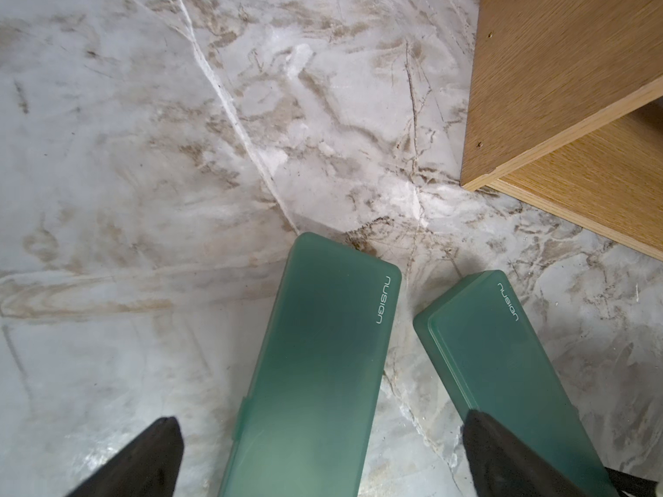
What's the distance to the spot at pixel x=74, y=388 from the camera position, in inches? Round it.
roughly 5 in
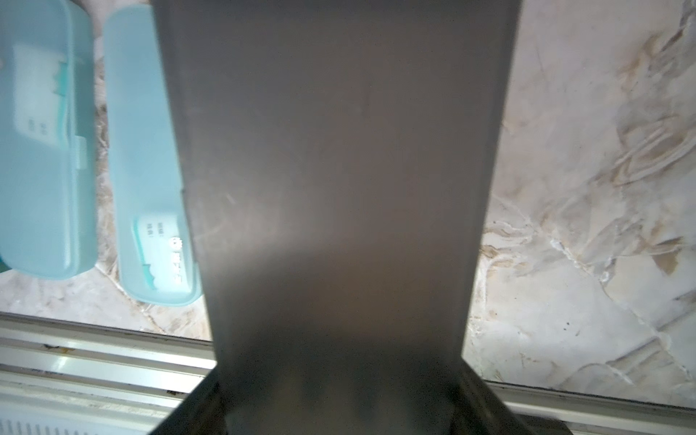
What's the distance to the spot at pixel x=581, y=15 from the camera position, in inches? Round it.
roughly 7 in
